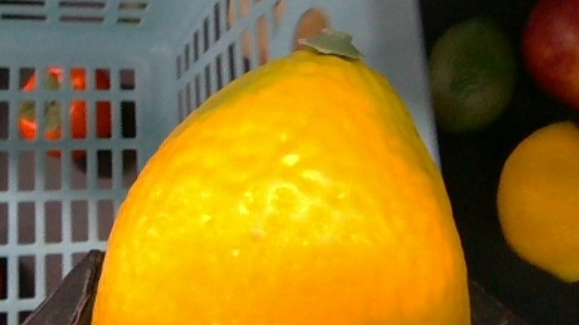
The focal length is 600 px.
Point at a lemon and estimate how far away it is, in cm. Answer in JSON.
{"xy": [275, 284], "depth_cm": 6.7}
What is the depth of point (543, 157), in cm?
34.7
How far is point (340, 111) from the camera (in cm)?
7.5
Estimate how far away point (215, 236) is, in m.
0.069
